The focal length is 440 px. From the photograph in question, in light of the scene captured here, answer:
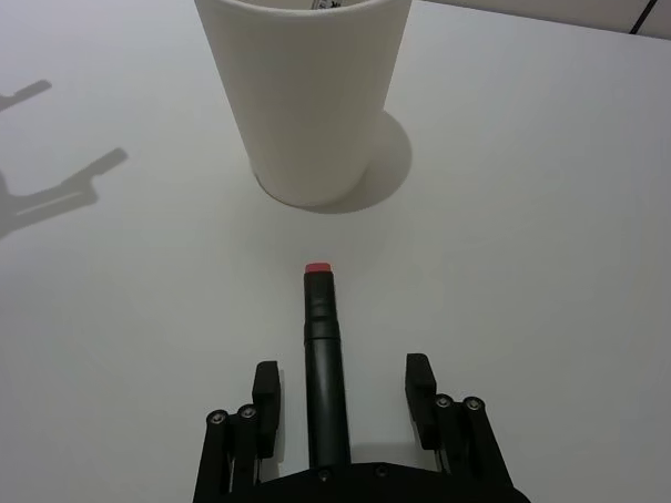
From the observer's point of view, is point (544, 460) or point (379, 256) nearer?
point (544, 460)

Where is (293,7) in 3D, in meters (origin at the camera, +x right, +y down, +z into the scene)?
(-0.020, -0.115, 0.203)

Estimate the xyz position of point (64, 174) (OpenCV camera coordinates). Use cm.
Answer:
(-14.9, -4.2, 23.7)

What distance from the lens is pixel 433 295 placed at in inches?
8.28

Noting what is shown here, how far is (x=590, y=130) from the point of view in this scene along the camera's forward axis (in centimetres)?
27.6

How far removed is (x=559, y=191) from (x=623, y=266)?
2.08 inches

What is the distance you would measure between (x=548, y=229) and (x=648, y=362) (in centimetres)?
7.7

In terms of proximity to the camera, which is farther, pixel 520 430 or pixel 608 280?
pixel 608 280

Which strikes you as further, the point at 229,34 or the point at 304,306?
the point at 304,306

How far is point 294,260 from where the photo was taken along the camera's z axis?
21.5 cm

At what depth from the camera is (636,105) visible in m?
0.291

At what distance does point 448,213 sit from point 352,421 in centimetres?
12.0

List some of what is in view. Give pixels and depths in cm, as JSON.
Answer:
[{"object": "cup", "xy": [303, 92], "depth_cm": 16.2}]

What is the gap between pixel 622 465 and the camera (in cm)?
17.6

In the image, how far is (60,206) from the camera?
22.5cm

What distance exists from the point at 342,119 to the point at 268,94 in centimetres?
3.1

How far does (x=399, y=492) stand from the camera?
0.105 metres

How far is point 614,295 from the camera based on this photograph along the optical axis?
0.216 meters
